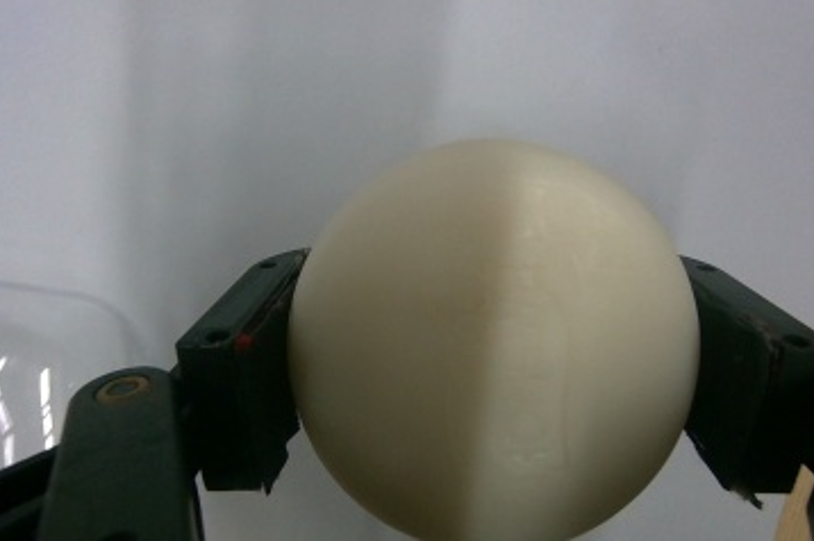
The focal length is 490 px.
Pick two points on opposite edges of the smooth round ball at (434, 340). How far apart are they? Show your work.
Real size ≈ 5.8 cm
Edges: (289, 340), (696, 340)
Size in the image = 696 - 289 = 407 px
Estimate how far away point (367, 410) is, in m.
0.067
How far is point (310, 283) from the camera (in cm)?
7.1
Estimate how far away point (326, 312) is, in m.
0.069
